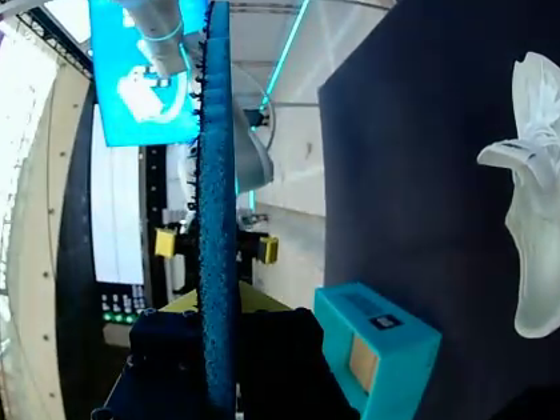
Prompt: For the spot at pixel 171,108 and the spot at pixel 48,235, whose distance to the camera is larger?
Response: I'd go with the spot at pixel 48,235.

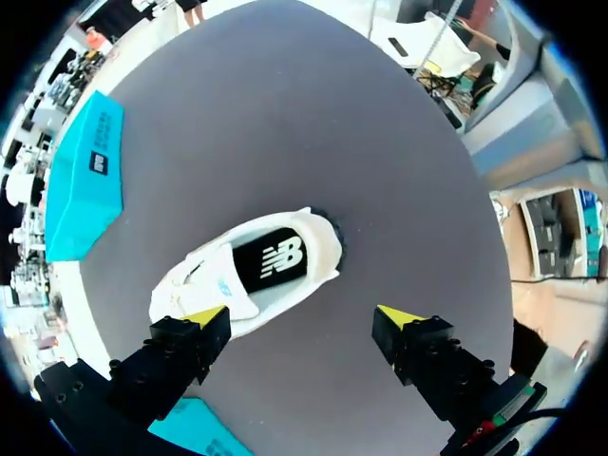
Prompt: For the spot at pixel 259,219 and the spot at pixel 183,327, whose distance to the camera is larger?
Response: I'd go with the spot at pixel 259,219.

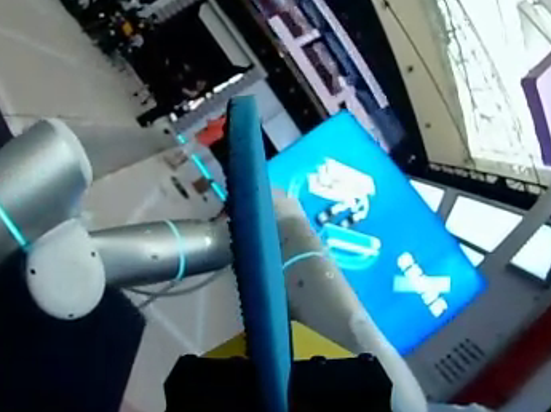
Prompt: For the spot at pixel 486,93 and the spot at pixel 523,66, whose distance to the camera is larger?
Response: I'd go with the spot at pixel 486,93.

